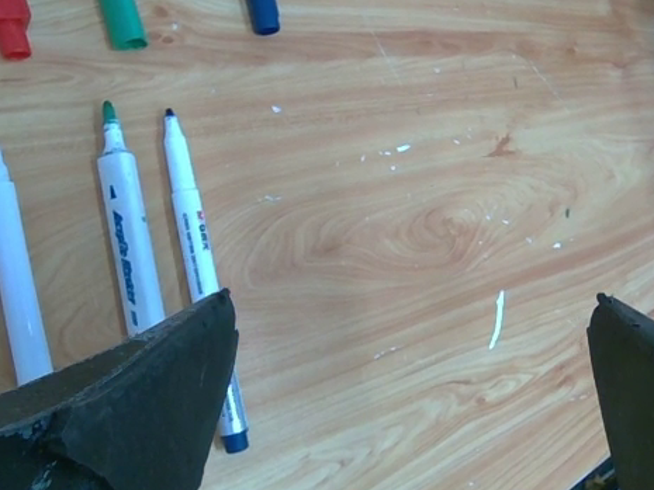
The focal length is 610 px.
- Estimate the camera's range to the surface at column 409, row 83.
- Around 31.3 cm.
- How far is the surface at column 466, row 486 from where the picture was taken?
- Around 29.9 cm.
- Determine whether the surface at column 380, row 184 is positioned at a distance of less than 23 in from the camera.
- Yes.
